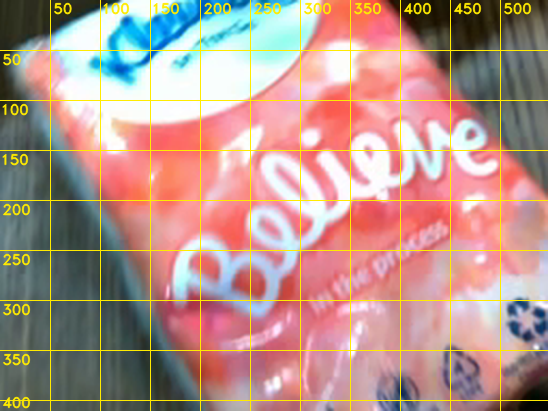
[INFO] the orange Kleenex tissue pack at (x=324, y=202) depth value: 8.6 cm
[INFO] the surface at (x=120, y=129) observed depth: 9.0 cm
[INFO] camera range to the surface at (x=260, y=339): 8.2 cm
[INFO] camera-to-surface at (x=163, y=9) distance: 9.6 cm
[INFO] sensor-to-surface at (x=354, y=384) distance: 8.2 cm
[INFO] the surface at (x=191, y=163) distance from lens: 8.8 cm
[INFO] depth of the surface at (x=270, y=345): 8.2 cm
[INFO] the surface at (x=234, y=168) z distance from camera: 8.8 cm
